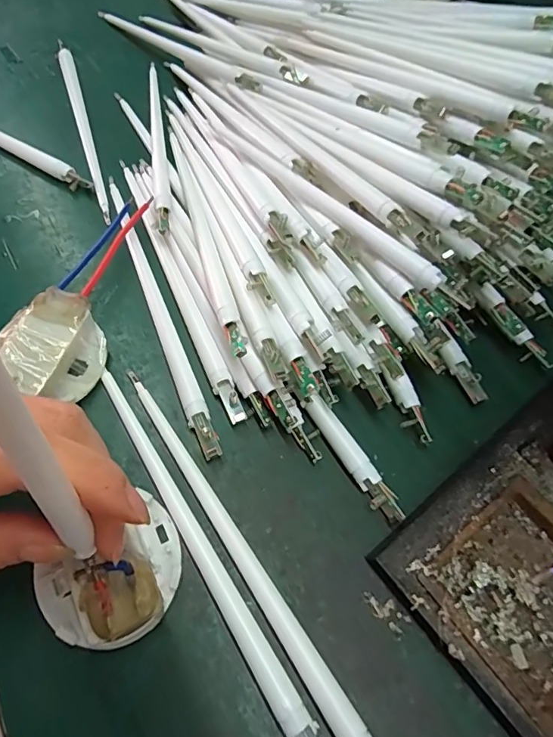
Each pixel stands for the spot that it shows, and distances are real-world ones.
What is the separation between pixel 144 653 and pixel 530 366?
0.248 m

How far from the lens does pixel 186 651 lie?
211 millimetres

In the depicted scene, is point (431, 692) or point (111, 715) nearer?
point (111, 715)

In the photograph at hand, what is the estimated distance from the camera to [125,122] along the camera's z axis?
338mm

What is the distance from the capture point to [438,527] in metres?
0.240

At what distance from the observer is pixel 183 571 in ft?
0.731

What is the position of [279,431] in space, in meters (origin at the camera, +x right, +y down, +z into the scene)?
(0.000, 0.031, 0.261)

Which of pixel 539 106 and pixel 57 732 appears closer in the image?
pixel 57 732

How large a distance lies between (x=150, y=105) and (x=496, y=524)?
0.349 m

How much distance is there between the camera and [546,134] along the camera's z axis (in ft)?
0.911

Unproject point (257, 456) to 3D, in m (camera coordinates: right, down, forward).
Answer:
(-0.011, 0.043, 0.253)

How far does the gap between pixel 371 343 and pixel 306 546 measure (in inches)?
4.08

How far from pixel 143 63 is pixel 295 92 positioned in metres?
0.148

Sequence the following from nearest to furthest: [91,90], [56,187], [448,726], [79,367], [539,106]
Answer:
1. [448,726]
2. [79,367]
3. [539,106]
4. [56,187]
5. [91,90]

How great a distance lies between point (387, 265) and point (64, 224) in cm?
20.4

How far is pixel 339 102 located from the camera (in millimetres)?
304

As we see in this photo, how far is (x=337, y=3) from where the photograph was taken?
36.2cm

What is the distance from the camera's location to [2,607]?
204 millimetres

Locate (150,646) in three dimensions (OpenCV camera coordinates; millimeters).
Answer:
(-54, 113, 209)

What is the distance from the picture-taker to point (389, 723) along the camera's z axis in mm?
215

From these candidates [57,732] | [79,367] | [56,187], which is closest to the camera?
[57,732]

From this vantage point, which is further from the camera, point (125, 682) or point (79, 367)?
point (79, 367)

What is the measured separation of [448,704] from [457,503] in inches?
3.07
